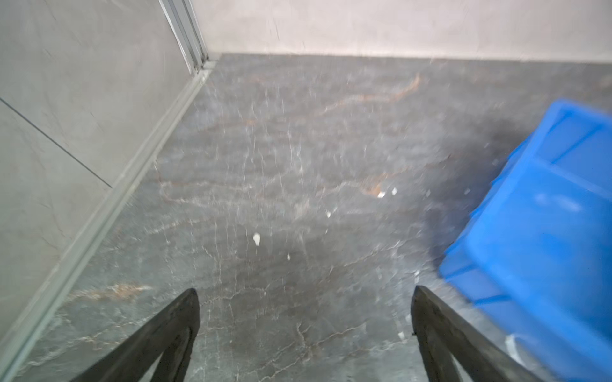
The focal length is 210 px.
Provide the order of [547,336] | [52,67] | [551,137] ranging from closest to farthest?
1. [547,336]
2. [551,137]
3. [52,67]

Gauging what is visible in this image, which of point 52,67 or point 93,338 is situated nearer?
point 93,338

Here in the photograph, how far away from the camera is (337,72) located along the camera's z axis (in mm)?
351

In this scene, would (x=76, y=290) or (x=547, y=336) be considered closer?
(x=547, y=336)

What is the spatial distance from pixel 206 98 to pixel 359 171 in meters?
0.256

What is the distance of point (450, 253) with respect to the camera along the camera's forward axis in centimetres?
16.4

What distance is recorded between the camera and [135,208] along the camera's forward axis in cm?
22.5

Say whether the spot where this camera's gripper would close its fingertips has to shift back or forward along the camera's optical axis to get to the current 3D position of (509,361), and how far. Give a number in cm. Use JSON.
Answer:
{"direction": "back", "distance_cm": 4.2}

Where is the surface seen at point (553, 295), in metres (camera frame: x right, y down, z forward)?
(0.183, 0.077, 0.158)

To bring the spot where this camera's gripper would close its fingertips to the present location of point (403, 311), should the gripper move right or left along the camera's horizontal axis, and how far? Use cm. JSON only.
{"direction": "right", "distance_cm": 7.5}

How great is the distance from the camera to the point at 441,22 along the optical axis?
0.348 metres

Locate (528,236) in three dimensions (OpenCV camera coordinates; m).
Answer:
(0.190, 0.042, 0.182)

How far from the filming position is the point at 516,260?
172mm

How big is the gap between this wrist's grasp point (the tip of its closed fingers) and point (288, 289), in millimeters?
86

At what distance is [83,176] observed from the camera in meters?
0.264

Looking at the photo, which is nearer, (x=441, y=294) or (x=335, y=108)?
(x=441, y=294)

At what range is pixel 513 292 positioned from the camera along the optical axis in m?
0.115

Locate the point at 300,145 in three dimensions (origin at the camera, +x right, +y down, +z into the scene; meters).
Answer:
(-0.006, -0.044, 0.262)

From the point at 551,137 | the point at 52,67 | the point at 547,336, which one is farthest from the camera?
the point at 52,67

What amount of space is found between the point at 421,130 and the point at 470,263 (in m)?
0.173

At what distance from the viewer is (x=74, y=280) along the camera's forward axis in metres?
0.188

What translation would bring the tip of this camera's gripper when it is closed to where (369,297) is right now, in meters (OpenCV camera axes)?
(0.051, 0.032, 0.074)

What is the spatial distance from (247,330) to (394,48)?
0.439 meters

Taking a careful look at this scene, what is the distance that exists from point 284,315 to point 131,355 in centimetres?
12.0

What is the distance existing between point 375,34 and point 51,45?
0.429 metres

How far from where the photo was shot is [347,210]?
21.1cm

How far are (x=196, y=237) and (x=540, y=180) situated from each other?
339mm
